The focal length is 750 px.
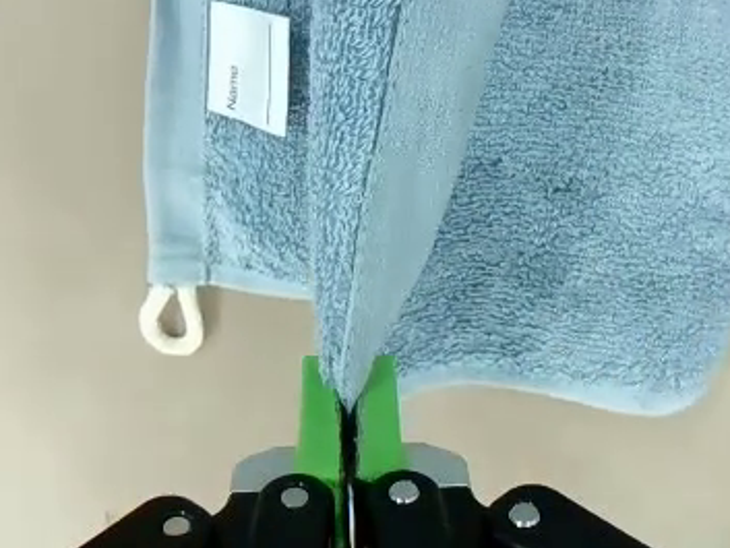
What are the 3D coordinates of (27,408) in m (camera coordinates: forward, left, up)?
(0.281, 0.136, -0.057)

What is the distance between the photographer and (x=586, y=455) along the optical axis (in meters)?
0.232

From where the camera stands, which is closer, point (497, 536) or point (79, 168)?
point (497, 536)

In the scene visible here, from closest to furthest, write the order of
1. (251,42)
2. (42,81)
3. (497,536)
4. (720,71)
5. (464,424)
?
(497,536)
(720,71)
(251,42)
(42,81)
(464,424)

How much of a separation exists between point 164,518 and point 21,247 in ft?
0.572

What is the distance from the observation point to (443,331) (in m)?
0.212

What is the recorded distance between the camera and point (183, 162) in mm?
214

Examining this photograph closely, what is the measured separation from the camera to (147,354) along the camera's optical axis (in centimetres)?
25.2

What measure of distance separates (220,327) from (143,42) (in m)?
0.093

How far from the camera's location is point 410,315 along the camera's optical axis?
0.693 feet

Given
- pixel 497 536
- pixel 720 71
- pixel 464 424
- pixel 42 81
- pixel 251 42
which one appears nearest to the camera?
pixel 497 536

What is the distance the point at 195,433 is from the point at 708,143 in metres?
0.195

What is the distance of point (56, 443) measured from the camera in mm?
286

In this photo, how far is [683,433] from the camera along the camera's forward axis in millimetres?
221

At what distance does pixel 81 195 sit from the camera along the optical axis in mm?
228

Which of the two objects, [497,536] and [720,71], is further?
[720,71]

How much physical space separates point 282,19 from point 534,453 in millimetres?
154

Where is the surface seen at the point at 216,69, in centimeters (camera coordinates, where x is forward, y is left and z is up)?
(19.8, 4.1, 5.6)

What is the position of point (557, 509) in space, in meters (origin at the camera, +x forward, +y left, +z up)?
(0.103, -0.028, -0.034)

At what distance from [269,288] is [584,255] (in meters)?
0.093

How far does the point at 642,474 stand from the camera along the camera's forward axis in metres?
0.231

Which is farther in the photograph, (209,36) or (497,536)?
(209,36)

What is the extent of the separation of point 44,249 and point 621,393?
0.193 meters
